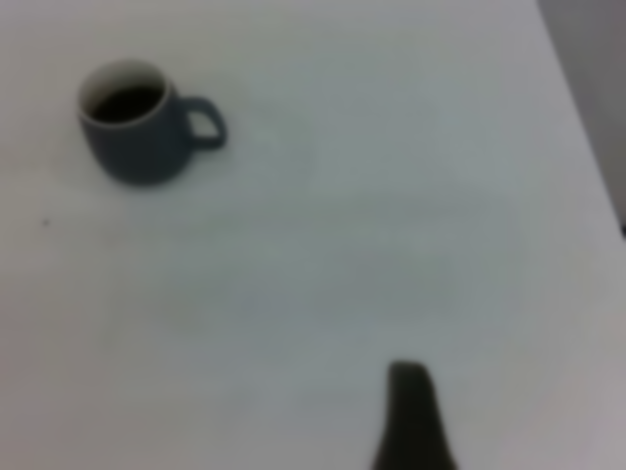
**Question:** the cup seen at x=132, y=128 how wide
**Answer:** 9.4 cm

